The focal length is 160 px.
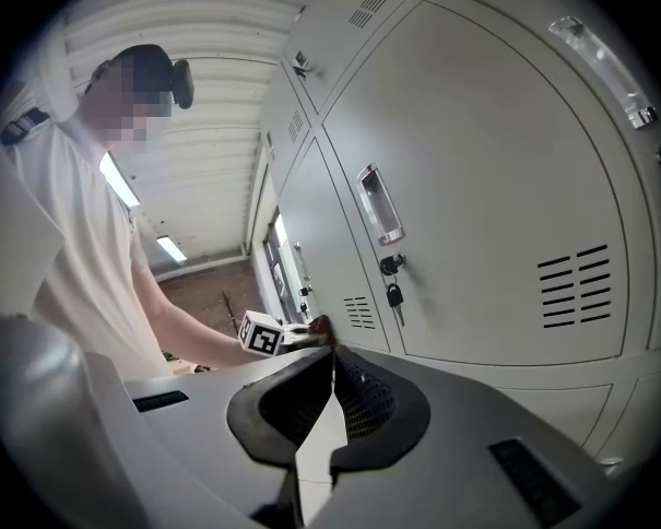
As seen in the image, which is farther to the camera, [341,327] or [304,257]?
[304,257]

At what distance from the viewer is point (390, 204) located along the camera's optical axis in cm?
19.1

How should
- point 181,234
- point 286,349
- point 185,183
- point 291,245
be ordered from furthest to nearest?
point 181,234 → point 185,183 → point 291,245 → point 286,349

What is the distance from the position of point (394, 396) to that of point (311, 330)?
1.141ft

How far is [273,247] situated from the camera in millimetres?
3373

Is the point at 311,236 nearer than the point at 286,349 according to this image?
No

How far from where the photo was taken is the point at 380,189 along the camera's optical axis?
19.7 cm

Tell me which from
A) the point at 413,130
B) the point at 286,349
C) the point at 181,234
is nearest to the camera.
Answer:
the point at 413,130

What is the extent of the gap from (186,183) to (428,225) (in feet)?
8.89

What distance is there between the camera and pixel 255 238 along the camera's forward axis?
364.5 cm

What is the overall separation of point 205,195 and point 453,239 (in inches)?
115.71

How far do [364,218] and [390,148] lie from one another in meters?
0.10

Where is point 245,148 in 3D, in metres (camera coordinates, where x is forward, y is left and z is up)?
(1.617, 1.020, 1.401)

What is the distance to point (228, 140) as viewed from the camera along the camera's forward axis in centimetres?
141.1

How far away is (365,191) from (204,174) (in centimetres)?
247.5

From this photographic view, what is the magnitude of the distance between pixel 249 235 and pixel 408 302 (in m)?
4.00

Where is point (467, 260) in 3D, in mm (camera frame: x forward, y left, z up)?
(132, -130, 4)

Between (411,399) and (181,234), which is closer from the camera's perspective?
(411,399)

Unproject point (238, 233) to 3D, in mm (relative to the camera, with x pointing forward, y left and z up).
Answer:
(3587, 2171, 741)

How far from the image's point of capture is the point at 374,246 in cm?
22.9

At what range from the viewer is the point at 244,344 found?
274mm

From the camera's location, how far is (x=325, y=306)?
0.39m

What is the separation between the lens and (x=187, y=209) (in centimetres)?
210.0
